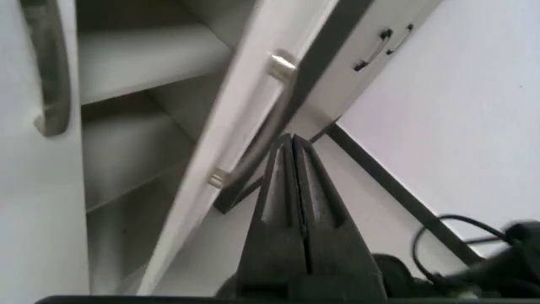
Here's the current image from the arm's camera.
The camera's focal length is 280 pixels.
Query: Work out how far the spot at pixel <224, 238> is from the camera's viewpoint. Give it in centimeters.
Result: 84.1 cm
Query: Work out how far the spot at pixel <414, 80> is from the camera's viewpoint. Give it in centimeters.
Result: 114.4 cm
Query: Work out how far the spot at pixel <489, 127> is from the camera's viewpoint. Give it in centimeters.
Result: 108.7 cm
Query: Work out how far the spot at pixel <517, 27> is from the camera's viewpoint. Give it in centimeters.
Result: 91.7 cm
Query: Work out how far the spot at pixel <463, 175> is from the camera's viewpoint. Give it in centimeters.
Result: 118.1 cm
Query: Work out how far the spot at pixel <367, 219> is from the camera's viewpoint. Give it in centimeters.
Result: 120.0 cm
